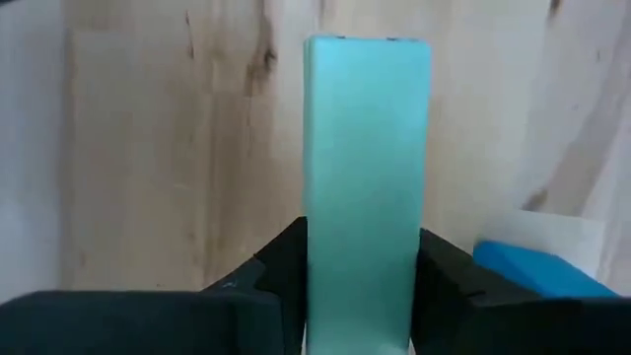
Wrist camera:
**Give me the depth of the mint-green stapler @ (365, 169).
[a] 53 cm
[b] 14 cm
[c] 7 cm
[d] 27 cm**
c

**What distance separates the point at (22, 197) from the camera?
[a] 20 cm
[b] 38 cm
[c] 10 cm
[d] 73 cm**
a

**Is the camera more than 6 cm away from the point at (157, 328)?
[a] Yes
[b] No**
b

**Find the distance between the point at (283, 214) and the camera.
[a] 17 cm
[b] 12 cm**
a

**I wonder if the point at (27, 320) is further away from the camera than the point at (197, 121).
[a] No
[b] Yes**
a

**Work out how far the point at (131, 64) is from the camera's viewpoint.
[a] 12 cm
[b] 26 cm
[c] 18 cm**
c

